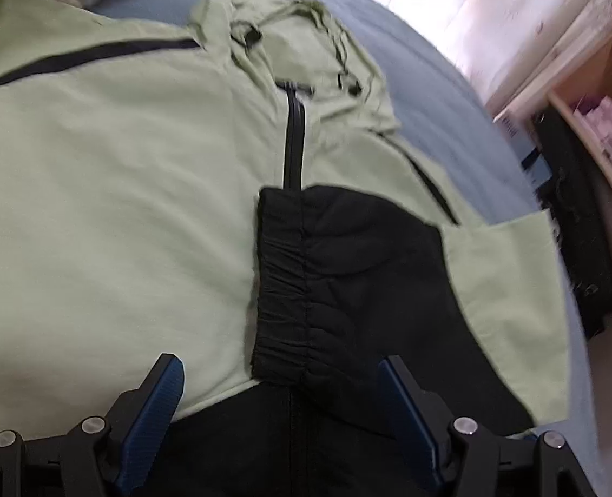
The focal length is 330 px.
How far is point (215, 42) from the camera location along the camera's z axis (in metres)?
0.241

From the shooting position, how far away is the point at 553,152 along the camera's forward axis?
969 mm

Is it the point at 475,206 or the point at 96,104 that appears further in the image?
the point at 475,206

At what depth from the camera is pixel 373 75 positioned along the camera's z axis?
1.237 ft

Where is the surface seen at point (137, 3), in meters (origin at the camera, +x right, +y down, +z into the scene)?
(-0.171, -0.266, 0.249)

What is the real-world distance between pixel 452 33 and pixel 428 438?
4.854 feet

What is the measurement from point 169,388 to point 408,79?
574mm

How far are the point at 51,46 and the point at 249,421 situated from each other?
274 millimetres

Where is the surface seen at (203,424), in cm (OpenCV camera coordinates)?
(-4.2, 7.4, 12.2)

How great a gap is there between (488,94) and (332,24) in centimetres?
109.5

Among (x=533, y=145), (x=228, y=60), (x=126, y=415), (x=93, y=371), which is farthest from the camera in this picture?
(x=533, y=145)

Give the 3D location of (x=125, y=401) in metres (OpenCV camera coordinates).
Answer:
(-0.049, 0.041, 0.074)

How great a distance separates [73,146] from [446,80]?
79.2cm

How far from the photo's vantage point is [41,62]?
14.4 centimetres

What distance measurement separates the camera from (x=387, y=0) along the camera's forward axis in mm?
1040

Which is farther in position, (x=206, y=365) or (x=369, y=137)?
(x=369, y=137)

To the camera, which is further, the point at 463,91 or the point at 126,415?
the point at 463,91

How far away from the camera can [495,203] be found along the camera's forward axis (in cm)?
44.8

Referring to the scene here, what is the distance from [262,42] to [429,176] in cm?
21.9

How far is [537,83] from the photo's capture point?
1017 mm

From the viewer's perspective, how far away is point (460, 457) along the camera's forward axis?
6.0cm

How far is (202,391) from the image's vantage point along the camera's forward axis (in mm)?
129

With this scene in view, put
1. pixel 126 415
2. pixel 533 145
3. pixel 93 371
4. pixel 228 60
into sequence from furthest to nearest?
pixel 533 145, pixel 228 60, pixel 93 371, pixel 126 415
